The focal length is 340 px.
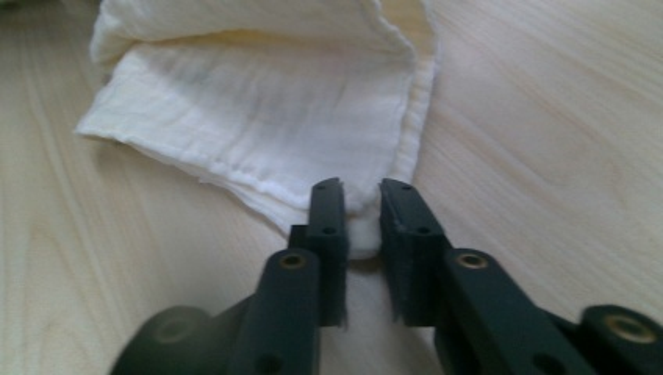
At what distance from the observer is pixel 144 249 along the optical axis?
11.6 cm

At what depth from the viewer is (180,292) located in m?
0.107

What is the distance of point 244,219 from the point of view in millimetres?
115

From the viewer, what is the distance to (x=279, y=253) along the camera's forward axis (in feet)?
0.231

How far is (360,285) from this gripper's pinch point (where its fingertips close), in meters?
0.025

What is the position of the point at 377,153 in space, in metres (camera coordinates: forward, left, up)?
(0.109, -0.015, 0.011)

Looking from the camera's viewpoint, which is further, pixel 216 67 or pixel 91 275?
pixel 216 67

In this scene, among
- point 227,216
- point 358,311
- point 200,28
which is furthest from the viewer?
point 200,28

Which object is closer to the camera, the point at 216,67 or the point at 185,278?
the point at 185,278

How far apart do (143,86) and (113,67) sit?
3.7 centimetres

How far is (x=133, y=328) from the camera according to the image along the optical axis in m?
0.103

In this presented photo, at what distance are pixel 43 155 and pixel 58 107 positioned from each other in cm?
3.0

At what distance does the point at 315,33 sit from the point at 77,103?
0.384ft

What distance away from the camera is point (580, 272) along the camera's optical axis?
0.328 ft

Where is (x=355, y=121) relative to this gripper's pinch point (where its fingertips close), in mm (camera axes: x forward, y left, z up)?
(10, 0, 30)

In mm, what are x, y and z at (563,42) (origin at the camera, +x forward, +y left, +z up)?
(152, -105, 65)

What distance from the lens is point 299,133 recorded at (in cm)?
12.3

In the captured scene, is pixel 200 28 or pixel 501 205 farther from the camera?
pixel 200 28

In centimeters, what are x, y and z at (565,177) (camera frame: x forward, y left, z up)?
(11.7, -8.1, 0.3)

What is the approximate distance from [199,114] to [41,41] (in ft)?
0.458

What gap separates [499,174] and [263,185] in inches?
3.21

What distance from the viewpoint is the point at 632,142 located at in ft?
0.401

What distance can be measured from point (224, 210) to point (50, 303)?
6.2 centimetres

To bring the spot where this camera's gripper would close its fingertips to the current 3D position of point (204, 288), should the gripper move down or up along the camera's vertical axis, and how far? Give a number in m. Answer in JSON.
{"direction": "down", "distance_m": 0.025}

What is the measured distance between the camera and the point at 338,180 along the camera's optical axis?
0.318 ft

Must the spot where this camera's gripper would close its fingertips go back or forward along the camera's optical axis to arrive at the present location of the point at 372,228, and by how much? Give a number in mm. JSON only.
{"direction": "back", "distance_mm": 20}

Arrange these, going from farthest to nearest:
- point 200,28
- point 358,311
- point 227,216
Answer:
point 200,28
point 227,216
point 358,311
